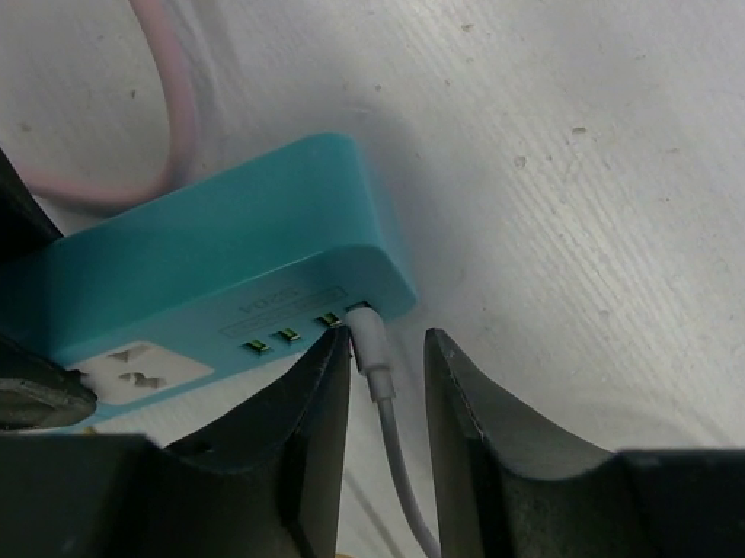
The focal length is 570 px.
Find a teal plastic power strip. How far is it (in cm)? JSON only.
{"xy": [220, 278], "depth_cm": 12.5}
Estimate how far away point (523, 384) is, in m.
0.18
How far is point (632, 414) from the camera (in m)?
0.17
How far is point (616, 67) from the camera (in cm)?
16.2
